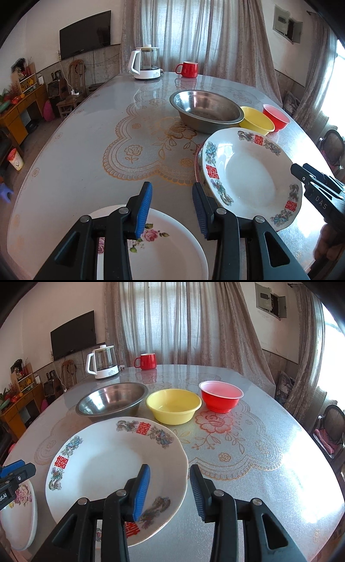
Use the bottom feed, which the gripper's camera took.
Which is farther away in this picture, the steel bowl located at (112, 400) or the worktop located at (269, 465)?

The steel bowl, it's more distant.

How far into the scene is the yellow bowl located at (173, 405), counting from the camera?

The depth is 318 millimetres.

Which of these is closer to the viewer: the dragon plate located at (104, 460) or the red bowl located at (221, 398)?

the dragon plate

